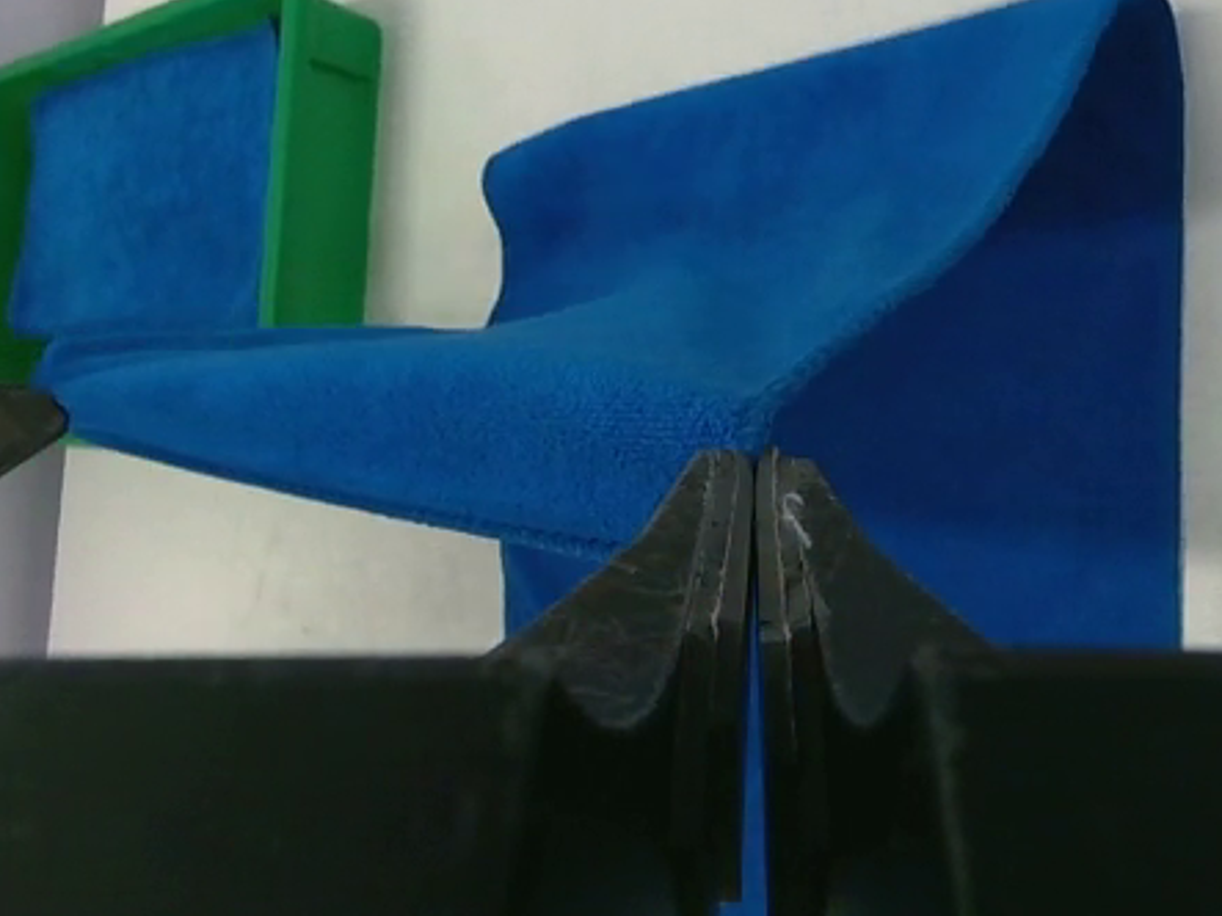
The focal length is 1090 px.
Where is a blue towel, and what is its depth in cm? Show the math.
Position in the image: (153, 133)
Endpoints: (132, 326), (154, 56)
Apparent size = √((154 - 132)² + (326 - 56)²) = 271 px
Physical size ≈ 16.0 cm
Distance from the camera = focal length · physical size / apparent size = 1090 · 16.0 / 271 = 64.4 cm
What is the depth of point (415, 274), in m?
0.54
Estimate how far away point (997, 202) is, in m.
0.32
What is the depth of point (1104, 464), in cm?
33.3
